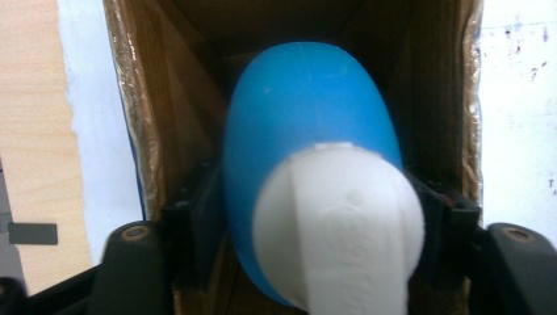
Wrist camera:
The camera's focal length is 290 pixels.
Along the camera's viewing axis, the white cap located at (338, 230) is 4.9 centimetres out.
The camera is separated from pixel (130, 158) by 24.5 centimetres.
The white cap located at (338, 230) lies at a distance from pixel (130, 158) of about 24.0 centimetres.
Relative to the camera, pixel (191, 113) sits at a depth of 11.4 centimetres.
